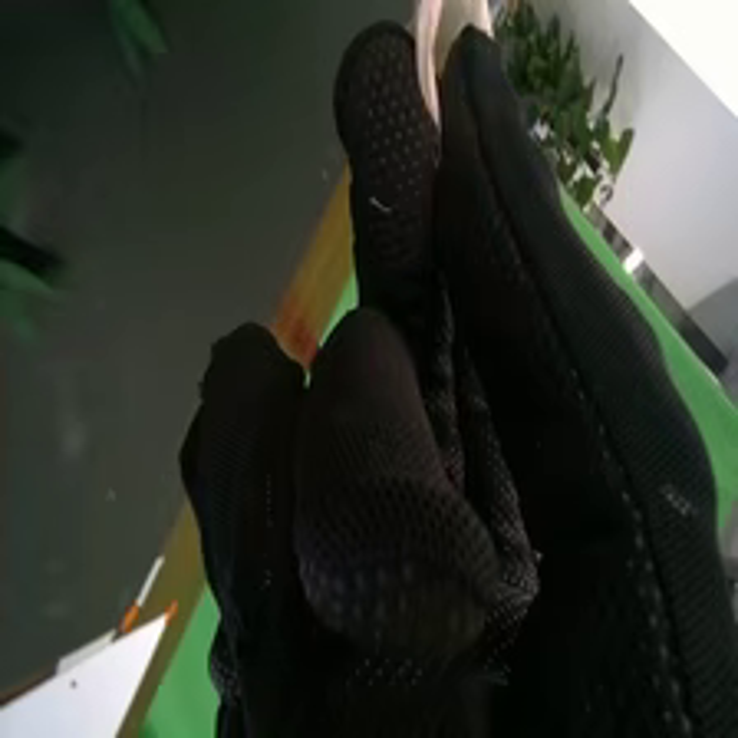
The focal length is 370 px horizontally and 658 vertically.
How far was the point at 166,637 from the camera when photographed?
34.0 centimetres

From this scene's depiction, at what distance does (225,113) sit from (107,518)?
0.138 metres

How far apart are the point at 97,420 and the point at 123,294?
3.9 centimetres

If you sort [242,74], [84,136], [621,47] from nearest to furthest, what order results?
1. [84,136]
2. [242,74]
3. [621,47]

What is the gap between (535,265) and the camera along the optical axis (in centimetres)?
6.4

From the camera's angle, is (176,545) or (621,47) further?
(621,47)

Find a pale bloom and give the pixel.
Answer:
(446,21)

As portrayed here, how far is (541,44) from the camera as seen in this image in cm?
293.9

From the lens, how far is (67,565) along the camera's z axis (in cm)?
18.5

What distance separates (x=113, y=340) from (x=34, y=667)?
0.120 meters

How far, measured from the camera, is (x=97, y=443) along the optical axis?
171 mm

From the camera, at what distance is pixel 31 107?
0.101 meters

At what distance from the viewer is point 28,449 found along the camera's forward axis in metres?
0.141

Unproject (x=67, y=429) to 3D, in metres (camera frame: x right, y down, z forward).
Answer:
(-0.127, 0.015, 0.154)

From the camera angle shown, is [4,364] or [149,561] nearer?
[4,364]

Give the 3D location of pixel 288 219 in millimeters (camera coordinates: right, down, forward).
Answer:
(-57, -56, 250)

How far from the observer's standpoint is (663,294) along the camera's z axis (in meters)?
3.435

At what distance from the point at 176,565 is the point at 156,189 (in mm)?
213
